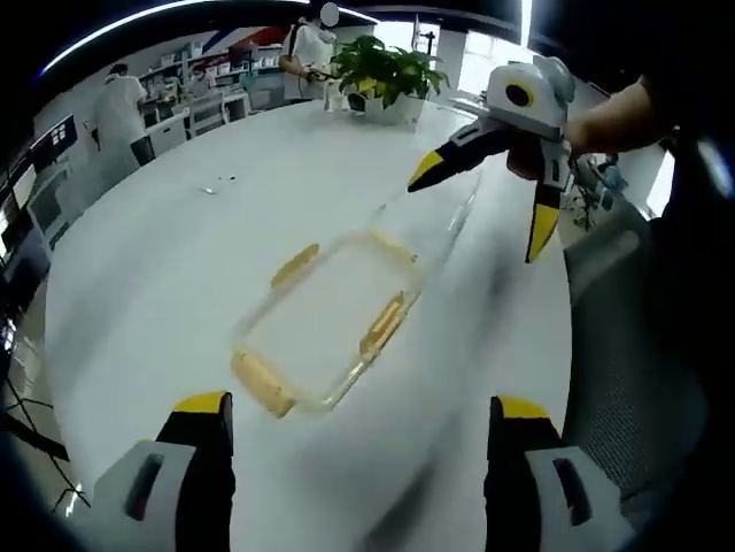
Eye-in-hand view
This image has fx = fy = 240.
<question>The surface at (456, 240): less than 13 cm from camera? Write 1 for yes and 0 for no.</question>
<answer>0</answer>
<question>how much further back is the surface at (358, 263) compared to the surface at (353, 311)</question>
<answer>3.7 cm</answer>
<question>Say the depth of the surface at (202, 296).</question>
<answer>21.5 cm</answer>
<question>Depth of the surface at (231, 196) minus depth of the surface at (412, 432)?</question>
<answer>18.4 cm</answer>
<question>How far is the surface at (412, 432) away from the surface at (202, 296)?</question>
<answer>23.5 cm</answer>
